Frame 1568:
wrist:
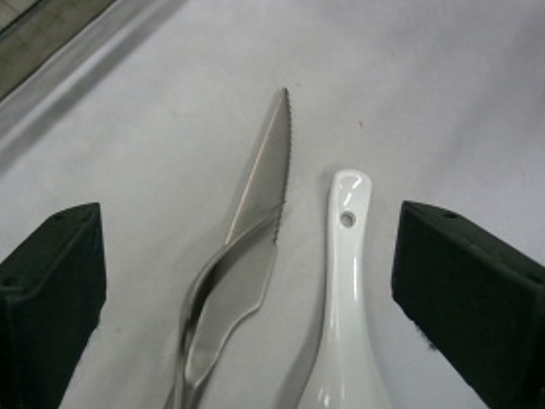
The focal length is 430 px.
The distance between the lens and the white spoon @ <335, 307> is 174 mm.
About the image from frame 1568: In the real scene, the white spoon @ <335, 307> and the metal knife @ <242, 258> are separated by 42 mm, point to point.
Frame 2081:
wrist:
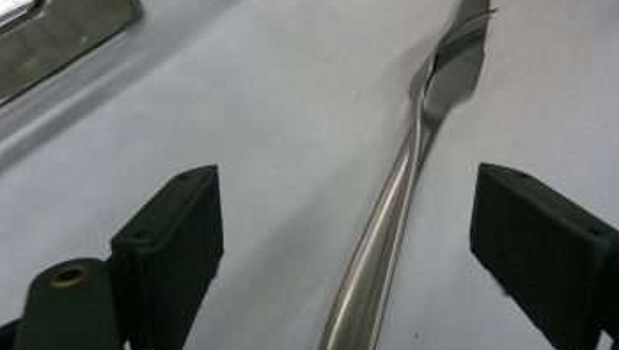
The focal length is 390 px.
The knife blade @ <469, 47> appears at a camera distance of 184 mm.
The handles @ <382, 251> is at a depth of 150 mm.
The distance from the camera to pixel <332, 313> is 140 mm.
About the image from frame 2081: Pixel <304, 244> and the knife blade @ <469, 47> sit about 125 mm from each other.
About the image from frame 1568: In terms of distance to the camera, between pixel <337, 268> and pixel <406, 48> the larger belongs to pixel <406, 48>.
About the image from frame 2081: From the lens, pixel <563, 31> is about 199 mm away.
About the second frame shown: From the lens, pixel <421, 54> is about 185 mm away.
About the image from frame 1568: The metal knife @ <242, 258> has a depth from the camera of 167 mm.
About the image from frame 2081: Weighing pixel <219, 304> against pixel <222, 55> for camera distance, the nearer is pixel <219, 304>.
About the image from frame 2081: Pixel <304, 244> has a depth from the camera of 148 mm.
